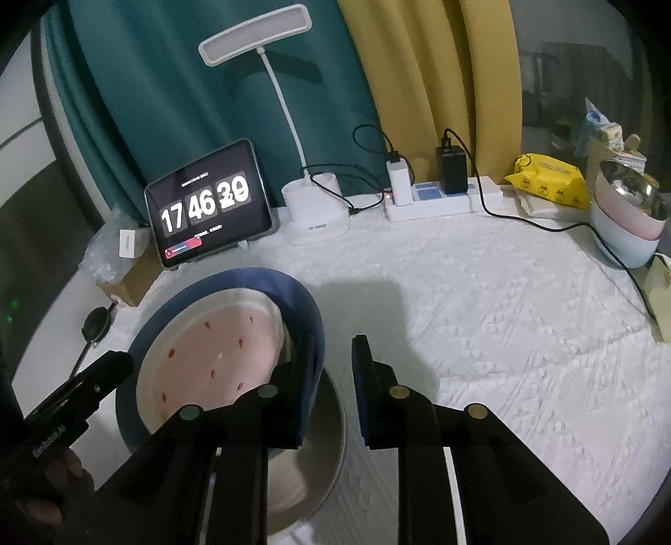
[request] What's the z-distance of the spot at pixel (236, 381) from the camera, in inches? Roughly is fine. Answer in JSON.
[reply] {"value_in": 7}
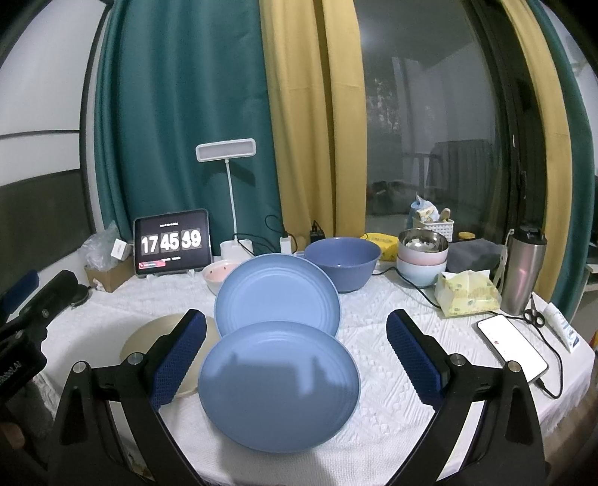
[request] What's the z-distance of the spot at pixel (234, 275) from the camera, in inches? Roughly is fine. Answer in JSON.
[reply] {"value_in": 14}
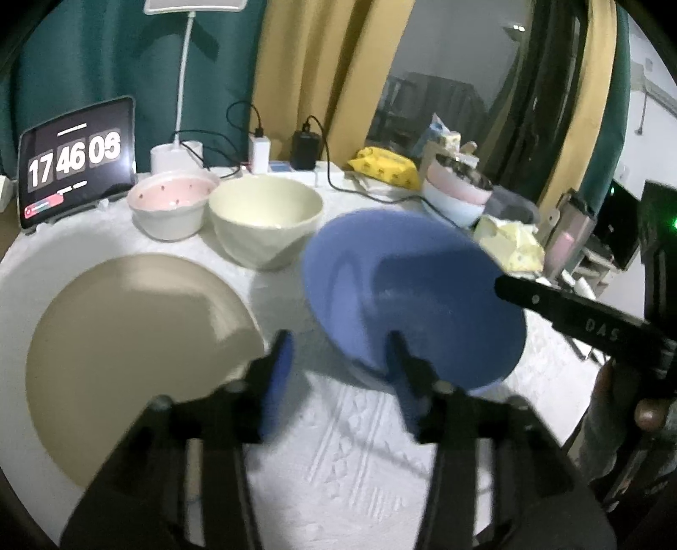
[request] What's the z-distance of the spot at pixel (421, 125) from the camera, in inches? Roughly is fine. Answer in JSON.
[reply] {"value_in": 35}
